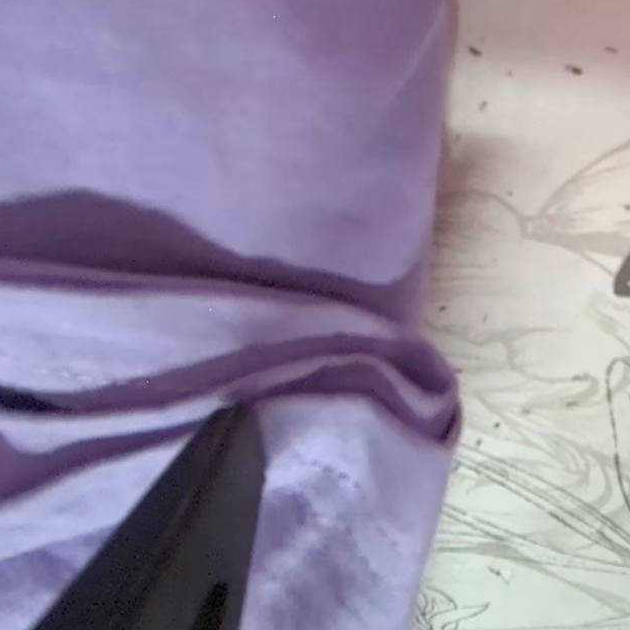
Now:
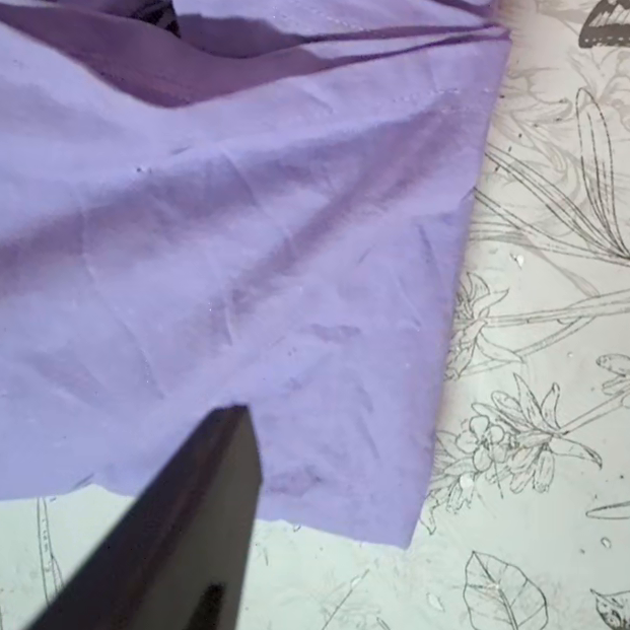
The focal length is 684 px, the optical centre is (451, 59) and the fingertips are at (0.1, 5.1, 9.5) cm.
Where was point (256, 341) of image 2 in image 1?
out of view
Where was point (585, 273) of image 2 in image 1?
[619, 590]
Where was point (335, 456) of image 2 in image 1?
out of view
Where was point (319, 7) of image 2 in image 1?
[4, 339]
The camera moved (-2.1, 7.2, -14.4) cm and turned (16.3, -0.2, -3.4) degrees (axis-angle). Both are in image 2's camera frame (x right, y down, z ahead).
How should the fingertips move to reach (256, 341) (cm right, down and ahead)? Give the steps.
In image 1: out of view, so can't triangulate
Depth by eye ≈ 24.2 cm
Right of the camera ≈ -6.9 cm
Down from the camera ≈ 9.3 cm
From the fingertips = (right, down, depth) - fingertips = (-6.9, 9.3, 24.2) - (0.1, 5.1, 9.5) = (-7.0, 4.2, 14.7) cm
Between the fingers? no
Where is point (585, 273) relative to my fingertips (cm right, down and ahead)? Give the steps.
In image 1: (619, 590)
Lens distortion: small
Without the rotation = (619, 590) rotated by (-16.3, 0.2, 3.4) degrees = (631, 1020)
Disparity in y = 1020 - 273 = 747 px
Pixels from centre = 1020 - 59 = 961 px
Depth = (focal length · move down - pixels from centre · move ahead) / disparity = (684 · 7.2 - 961 · (-14.4)) / 747 = (4924.8 - (-13838.4)) / 747 = 18763.2 / 747 = 25.1 cm
Right of the camera ≈ 4.9 cm
Down from the camera ≈ 7.3 cm
From the fingertips = (right, down, depth) - fingertips = (4.9, 7.3, 25.1) - (0.1, 5.1, 9.5) = (4.8, 2.2, 15.6) cm
Between the fingers? no
